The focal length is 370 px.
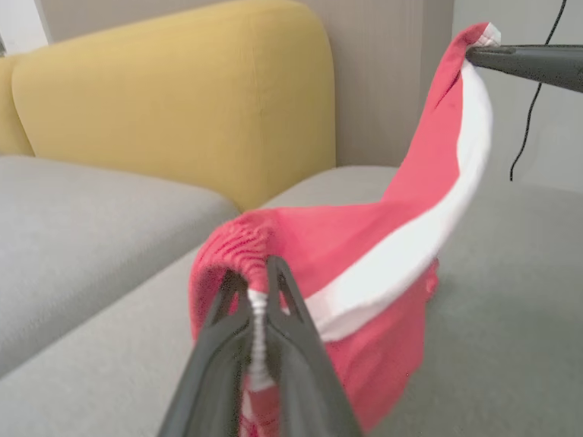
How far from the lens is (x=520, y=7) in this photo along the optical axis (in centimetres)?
88.5

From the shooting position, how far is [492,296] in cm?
36.1

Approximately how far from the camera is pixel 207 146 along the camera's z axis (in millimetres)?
783

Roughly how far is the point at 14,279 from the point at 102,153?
2.081 ft

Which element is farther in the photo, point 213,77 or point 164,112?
point 164,112

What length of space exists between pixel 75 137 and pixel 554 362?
123.3 centimetres

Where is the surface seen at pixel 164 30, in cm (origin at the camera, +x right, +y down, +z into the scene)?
(-27.0, -40.0, 78.6)

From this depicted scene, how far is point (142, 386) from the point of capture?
0.280 meters

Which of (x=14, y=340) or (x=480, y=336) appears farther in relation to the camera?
(x=14, y=340)

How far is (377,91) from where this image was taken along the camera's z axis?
2.839 feet

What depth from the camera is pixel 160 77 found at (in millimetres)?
789

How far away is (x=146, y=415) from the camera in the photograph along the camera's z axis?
254mm

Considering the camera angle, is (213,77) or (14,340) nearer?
(14,340)

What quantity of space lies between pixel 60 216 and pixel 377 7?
74.8cm

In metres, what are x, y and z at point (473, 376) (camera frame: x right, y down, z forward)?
(0.137, 0.119, 0.282)

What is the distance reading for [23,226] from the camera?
2.010 feet

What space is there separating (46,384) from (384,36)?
0.840m

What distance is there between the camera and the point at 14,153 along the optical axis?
136.5 centimetres

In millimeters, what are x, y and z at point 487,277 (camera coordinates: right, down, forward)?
(196, 59, 385)

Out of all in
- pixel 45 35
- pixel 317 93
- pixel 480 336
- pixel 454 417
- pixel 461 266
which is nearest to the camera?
pixel 454 417

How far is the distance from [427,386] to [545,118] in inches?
36.24

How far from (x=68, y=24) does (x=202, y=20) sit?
102.9cm

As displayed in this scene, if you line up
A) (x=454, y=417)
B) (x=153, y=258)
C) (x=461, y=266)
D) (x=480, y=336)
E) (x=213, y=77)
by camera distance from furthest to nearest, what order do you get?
(x=213, y=77) > (x=153, y=258) > (x=461, y=266) > (x=480, y=336) > (x=454, y=417)
